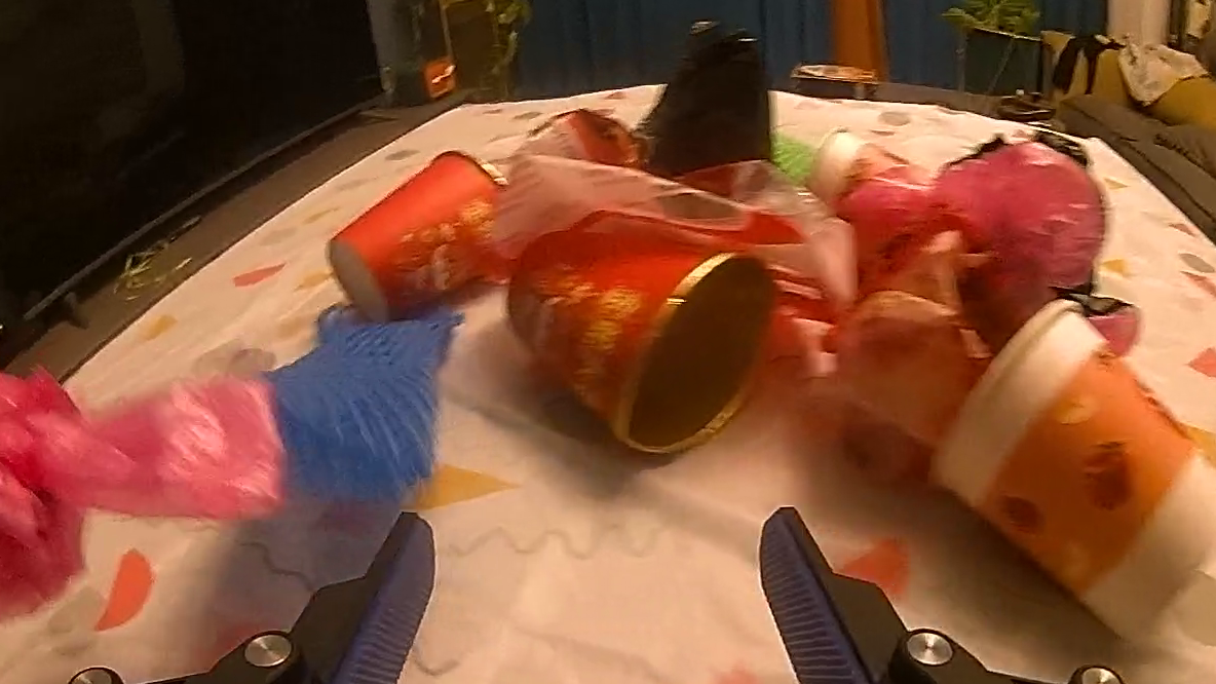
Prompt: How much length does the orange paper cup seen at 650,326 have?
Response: Roughly 96 mm.

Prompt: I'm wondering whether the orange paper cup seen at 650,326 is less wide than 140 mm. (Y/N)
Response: Y.

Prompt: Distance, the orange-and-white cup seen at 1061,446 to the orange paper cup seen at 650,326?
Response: Roughly 122 mm.

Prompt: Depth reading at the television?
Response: Roughly 1030 mm.

